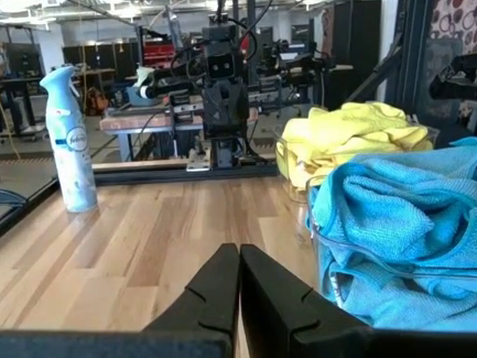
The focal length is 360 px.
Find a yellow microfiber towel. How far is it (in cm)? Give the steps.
Pixel: (366, 127)
Endpoints: (279, 157), (405, 118)
Size in pixels = sqrt((405 - 279)^2 + (157 - 118)^2) = 132 px
Physical size: about 20.7 cm
Depth = focal length * physical size / size in pixels = 360 * 20.7 / 132 = 56.5 cm
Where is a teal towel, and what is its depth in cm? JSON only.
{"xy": [444, 219], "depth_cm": 27.1}
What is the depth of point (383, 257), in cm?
26.4
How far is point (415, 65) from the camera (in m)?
0.685
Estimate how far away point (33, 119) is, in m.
4.586
